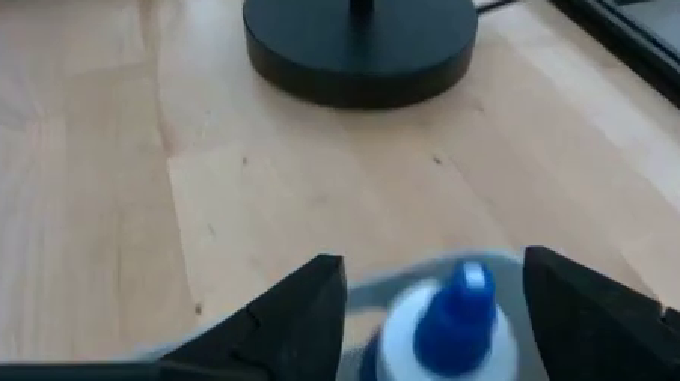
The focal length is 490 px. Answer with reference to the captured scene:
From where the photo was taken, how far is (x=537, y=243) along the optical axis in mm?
224

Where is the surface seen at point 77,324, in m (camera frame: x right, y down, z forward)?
(-0.102, 0.053, 0.203)

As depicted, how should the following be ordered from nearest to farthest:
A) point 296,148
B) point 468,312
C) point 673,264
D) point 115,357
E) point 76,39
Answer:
point 468,312 → point 115,357 → point 673,264 → point 296,148 → point 76,39

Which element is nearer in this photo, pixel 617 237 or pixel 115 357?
pixel 115 357

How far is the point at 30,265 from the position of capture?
22.1cm

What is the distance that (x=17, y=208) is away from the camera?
242 millimetres

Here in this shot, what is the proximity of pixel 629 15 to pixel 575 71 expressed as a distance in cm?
6.4

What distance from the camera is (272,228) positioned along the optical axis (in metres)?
0.23

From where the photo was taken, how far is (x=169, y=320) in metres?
0.20

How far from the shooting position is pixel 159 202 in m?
0.24

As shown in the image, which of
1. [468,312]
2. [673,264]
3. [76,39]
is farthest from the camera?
[76,39]

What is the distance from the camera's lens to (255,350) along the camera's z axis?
64 mm

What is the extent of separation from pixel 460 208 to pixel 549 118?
9.5cm

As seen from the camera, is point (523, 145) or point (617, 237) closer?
point (617, 237)

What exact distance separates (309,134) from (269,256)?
80 mm

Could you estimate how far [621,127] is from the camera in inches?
10.87

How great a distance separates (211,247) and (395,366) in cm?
15.4

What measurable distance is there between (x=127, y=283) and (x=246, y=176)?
2.88 inches

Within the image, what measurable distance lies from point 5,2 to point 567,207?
1.294 feet

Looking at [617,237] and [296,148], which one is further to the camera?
[296,148]

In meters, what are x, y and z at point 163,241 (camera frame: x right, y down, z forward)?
(-0.078, 0.023, 0.228)

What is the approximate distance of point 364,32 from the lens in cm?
29.1

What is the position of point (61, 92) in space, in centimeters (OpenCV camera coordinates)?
(-16.0, -5.7, 29.7)
